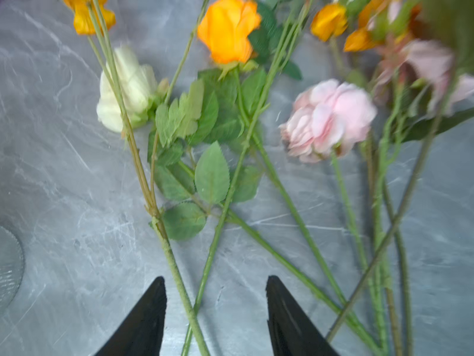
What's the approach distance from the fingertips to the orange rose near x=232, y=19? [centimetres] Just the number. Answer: 17.8
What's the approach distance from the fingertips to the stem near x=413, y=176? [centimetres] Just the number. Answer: 10.8
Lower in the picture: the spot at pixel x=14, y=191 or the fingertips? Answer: the fingertips
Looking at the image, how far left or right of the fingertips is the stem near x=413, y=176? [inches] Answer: right: 7.7
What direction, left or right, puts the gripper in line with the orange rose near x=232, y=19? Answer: right
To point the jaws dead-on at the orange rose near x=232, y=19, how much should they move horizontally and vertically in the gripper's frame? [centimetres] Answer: right: 1.9 and up: 12.5
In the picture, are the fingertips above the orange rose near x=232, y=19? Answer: no
